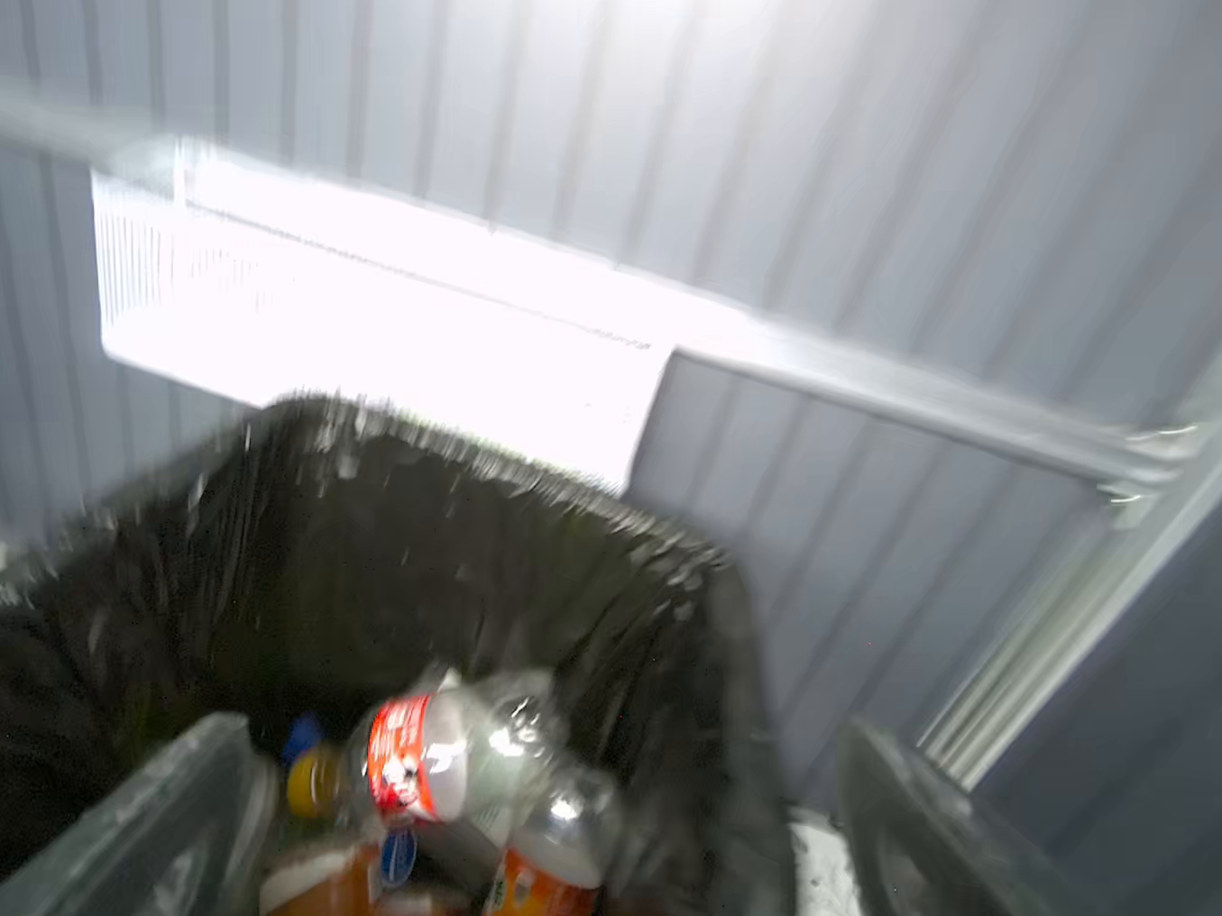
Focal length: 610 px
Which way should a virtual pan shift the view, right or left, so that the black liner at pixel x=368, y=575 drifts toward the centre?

Left.

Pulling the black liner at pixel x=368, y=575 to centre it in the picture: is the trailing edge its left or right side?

Left.

